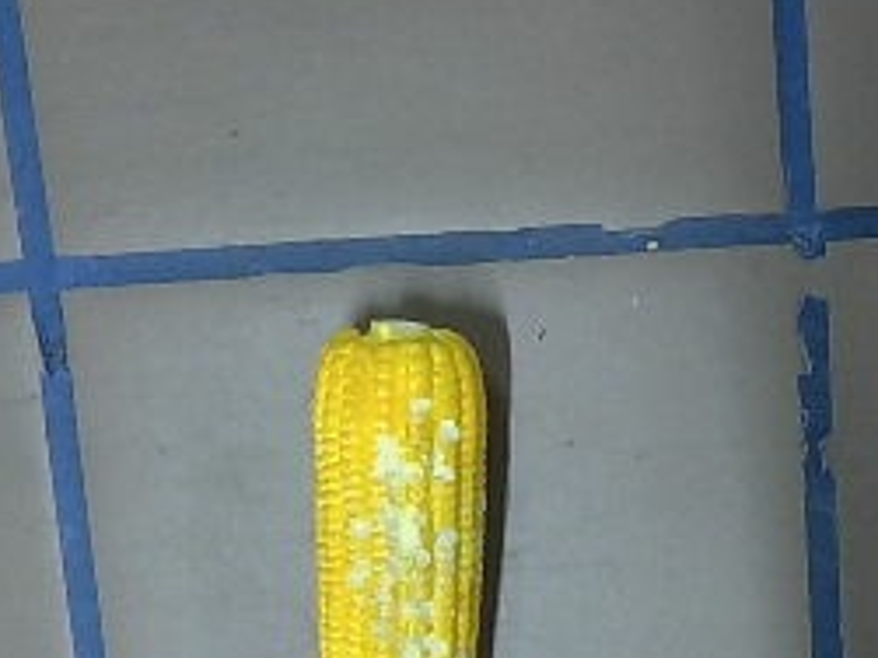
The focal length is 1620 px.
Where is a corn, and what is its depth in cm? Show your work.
Position in the image: (397, 386)
Endpoints: (320, 610), (477, 610)
Size in pixels = 477 - 320 = 157 px
True size: about 4.7 cm
Distance = focal length * true size / size in pixels = 1620 * 4.7 / 157 = 48.5 cm
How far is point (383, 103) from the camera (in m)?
0.497
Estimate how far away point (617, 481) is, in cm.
51.8
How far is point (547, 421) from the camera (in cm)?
51.5
